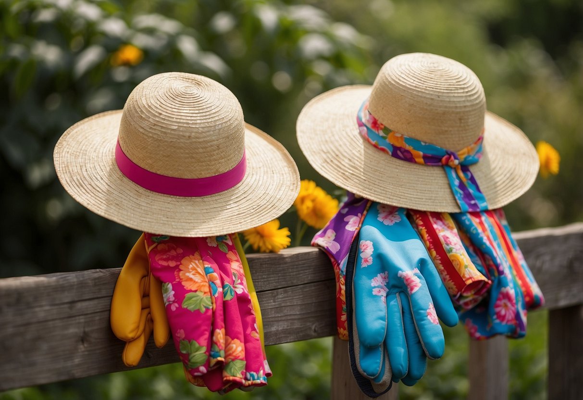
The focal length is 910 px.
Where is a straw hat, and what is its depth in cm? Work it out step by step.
Pixel: (177, 161)
Opposite edges: (56, 147), (297, 175)
Size in the image = √((297 - 56)² + (175 - 147)²) = 243 px
Real size ≈ 35.1 cm
Distance = focal length × real size / size in the image = 910 × 35.1 / 243 = 131.4 cm
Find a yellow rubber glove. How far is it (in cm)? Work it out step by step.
Pixel: (137, 306)
Opposite edges: (136, 364), (140, 236)
Size in the image = √((140 - 136)² + (364 - 236)²) = 128 px
Real size ≈ 18.2 cm
Distance = focal length × real size / size in the image = 910 × 18.2 / 128 = 129.4 cm
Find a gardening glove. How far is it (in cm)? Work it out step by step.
Pixel: (397, 297)
Opposite edges: (385, 205), (407, 383)
Size in the image = √((407 - 385)² + (383 - 205)²) = 179 px
Real size ≈ 27.2 cm
Distance = focal length × real size / size in the image = 910 × 27.2 / 179 = 138.3 cm
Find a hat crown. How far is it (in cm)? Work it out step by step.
Pixel: (183, 126)
Opposite edges: (121, 117), (243, 135)
Size in the image = √((243 - 121)² + (135 - 117)²) = 123 px
Real size ≈ 17.7 cm
Distance = focal length × real size / size in the image = 910 × 17.7 / 123 = 131.0 cm
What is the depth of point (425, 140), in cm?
148.2
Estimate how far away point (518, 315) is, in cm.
153.0
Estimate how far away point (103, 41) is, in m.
1.95
